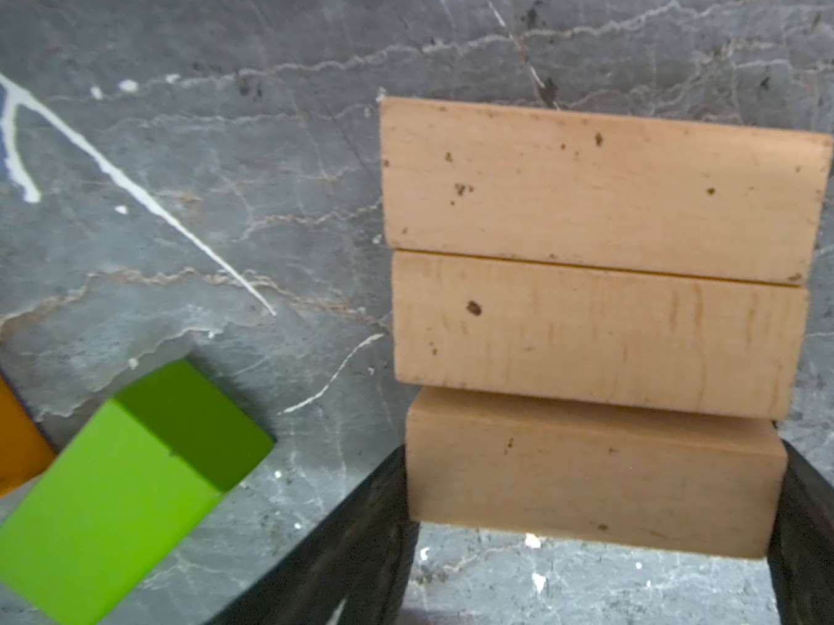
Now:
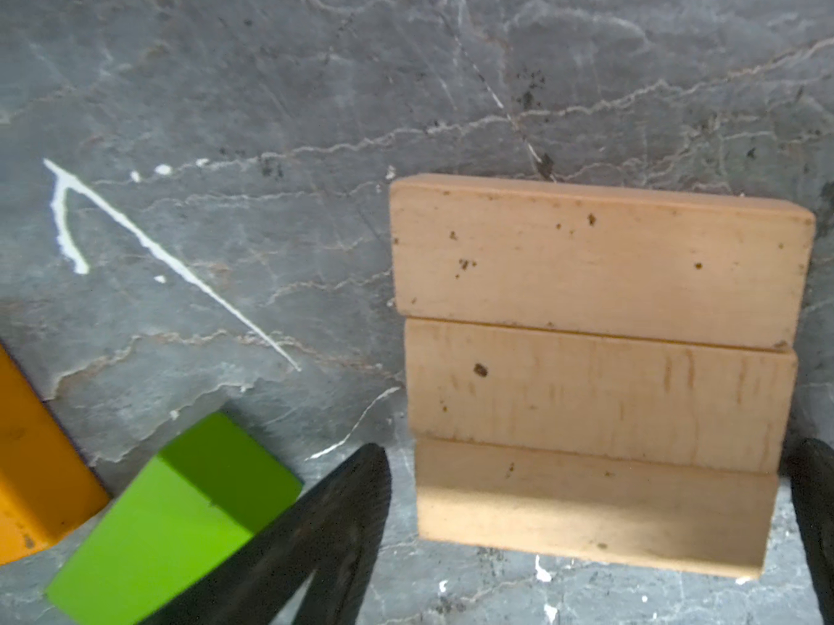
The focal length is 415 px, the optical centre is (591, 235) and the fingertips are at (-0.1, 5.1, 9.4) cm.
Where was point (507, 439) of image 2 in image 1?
[502, 385]
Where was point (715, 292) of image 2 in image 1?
[727, 220]
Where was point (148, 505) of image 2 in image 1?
[100, 457]
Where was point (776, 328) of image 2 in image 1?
[791, 259]
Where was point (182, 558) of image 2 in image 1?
[139, 519]
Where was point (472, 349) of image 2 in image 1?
[466, 285]
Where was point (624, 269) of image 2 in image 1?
[632, 194]
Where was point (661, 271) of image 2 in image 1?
[671, 197]
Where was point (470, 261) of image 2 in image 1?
[467, 185]
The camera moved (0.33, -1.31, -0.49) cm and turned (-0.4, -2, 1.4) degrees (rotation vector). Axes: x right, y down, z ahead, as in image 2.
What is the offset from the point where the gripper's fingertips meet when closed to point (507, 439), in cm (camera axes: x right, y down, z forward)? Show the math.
In image 1: (502, 385)
Lens distortion: small
With the camera's turn undone = (502, 385) rotated by (0.4, 2, -1.4) degrees = (521, 383)
Parallax in y = 383 - 439 = -56 px
Pixels from centre = 383 - 235 = 148 px
Depth = (focal length * move down - pixels from centre * move ahead) / parallax = (415 * (-1.31) - 148 * (-0.49)) / (-56) = (-543.65 - (-72.52)) / (-56) = -471.13 / (-56) = 8.4 cm
Right of the camera ≈ -1.7 cm
Down from the camera ≈ 3.9 cm
From the fingertips = (right, down, depth) - fingertips = (-1.7, 3.9, 8.4) - (-0.1, 5.1, 9.4) = (-1.6, -1.2, -1.0) cm
Between the fingers? maybe
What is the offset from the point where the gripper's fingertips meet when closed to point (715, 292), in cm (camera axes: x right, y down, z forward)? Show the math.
In image 1: (727, 220)
Lens distortion: small
With the camera's turn undone = (727, 220) rotated by (0.4, 2, -1.4) degrees = (743, 213)
Parallax in y = 213 - 292 = -79 px
Pixels from centre = 213 - 235 = -22 px
Depth = (focal length * move down - pixels from centre * move ahead) / parallax = (415 * (-1.31) - (-22) * (-0.49)) / (-79) = (-543.65 - 10.78) / (-79) = -554.43 / (-79) = 7.0 cm
Right of the camera = (x - centre x) * depth / focal length = (715 - 591) * 7.0 / 415 = 2.1 cm
Down from the camera = (y - centre y) * depth / focal length = (292 - 235) * 7.0 / 415 = 1.0 cm
From the fingertips = (right, down, depth) - fingertips = (2.1, 1.0, 7.0) - (-0.1, 5.1, 9.4) = (2.2, -4.1, -2.4) cm
Between the fingers? no
